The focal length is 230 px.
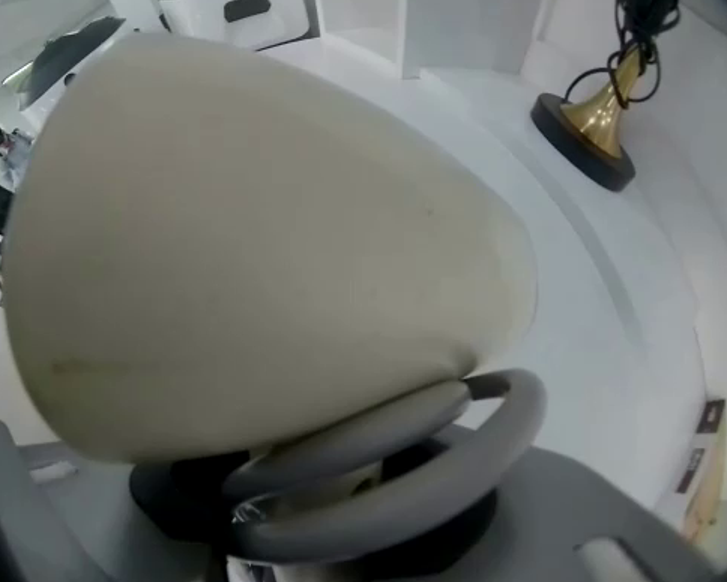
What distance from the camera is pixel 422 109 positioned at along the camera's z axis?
199 millimetres

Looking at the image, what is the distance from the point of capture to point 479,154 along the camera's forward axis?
0.175 metres

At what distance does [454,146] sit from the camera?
17.7cm

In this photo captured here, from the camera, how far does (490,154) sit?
176mm

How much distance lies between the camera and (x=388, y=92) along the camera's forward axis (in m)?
0.211

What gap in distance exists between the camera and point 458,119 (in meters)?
0.195

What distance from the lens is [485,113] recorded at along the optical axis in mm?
187

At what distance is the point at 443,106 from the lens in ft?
0.667
